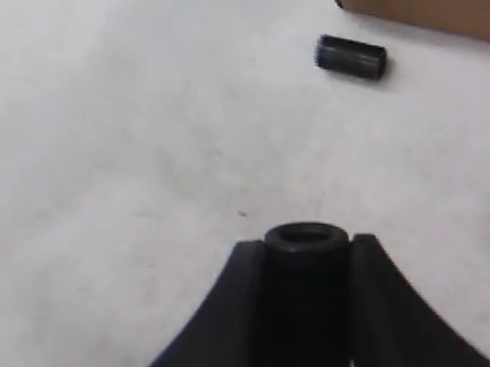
If the black sleeve at (x=307, y=243) were moved to exactly where the loose sleeve at (x=351, y=57) is, would it look bigger in the photo?
Answer:
no
Leaving out the nearer of the black sleeve at (x=307, y=243) and the loose sleeve at (x=351, y=57) to the camera, is the loose sleeve at (x=351, y=57) the one left?
Answer:
yes
